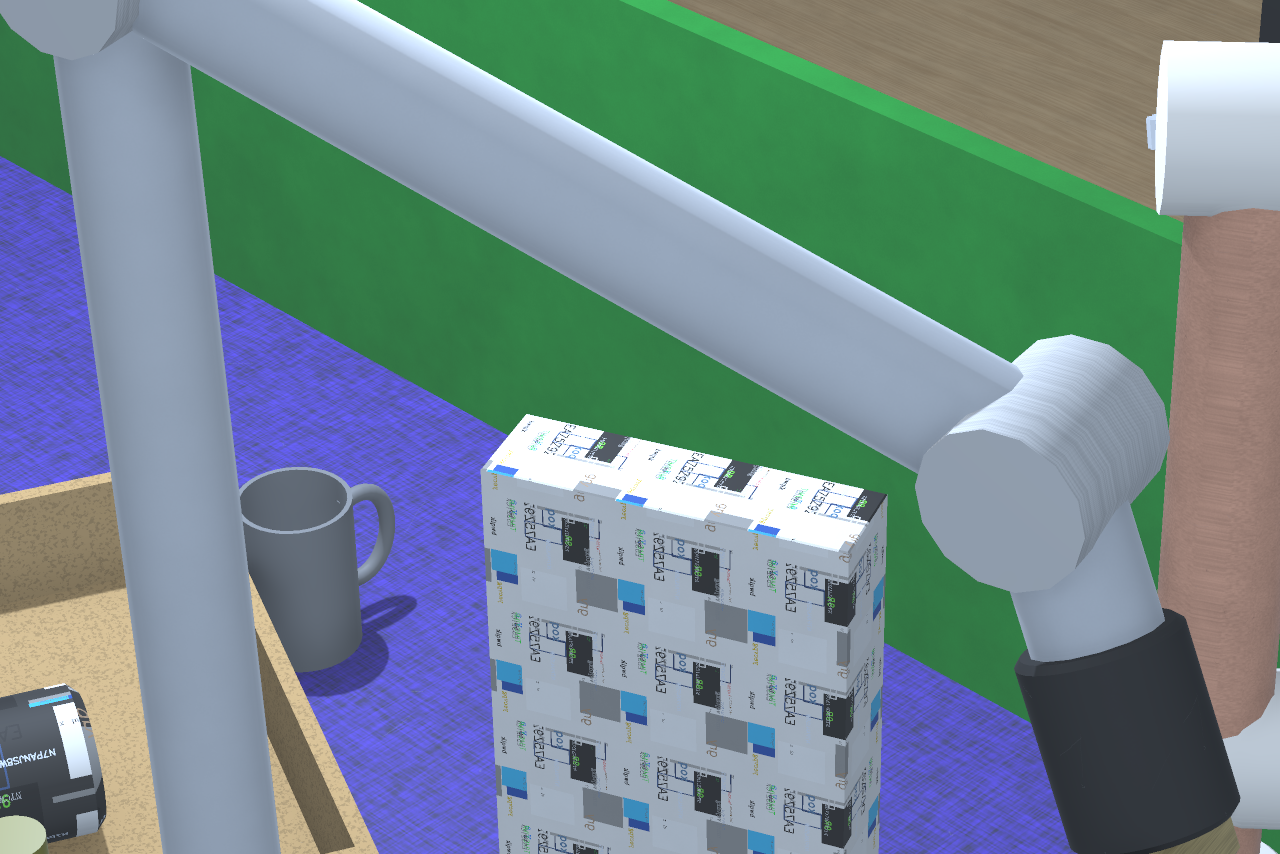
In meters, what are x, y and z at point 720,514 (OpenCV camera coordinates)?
(0.039, 0.042, 1.760)

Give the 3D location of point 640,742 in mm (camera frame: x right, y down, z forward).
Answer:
(0, 160, 1849)

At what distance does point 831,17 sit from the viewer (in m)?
4.454

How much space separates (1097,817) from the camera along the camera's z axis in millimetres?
1362

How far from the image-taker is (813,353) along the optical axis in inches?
53.49

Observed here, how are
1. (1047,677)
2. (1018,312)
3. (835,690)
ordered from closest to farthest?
(1047,677)
(835,690)
(1018,312)

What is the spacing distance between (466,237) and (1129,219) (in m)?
0.594

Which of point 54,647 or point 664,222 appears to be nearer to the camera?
point 664,222

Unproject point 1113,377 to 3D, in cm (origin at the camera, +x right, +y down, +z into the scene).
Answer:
(17.7, -1.9, 136.3)

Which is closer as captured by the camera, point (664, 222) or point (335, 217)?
point (664, 222)

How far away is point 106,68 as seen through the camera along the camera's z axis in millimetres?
1433

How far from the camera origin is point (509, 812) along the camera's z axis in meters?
1.913

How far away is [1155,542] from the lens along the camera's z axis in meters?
2.091

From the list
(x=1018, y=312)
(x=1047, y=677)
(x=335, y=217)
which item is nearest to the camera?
(x=1047, y=677)

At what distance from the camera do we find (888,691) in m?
2.122

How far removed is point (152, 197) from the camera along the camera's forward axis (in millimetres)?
1466

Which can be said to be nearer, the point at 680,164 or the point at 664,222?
the point at 664,222

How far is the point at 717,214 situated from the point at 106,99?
254 mm

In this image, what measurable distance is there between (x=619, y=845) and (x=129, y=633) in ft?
1.378

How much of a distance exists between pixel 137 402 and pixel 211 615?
0.113m

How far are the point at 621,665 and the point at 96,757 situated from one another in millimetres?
328

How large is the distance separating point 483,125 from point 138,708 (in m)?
0.819

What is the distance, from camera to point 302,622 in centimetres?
212.7
